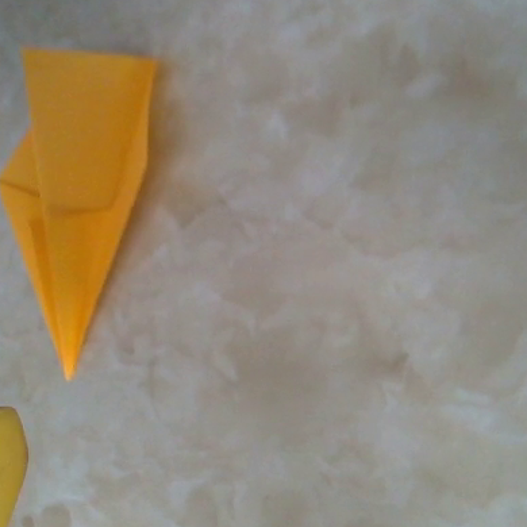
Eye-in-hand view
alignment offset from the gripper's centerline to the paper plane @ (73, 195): left 123 millimetres; down 43 millimetres
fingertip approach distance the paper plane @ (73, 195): 223 millimetres
